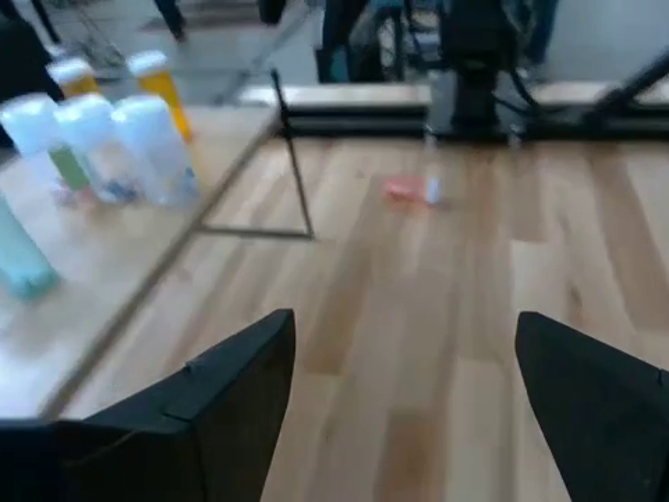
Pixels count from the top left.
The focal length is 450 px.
(1) Measuring the gap starting at the gripper and ending at the white cap at (25, 113), which direction would the ruler point, from the camera's view, right or left?
Solution: Left.
(2) To centre the white cap at (25, 113), which direction would be counterproductive to pan, right or left?
Solution: Right.
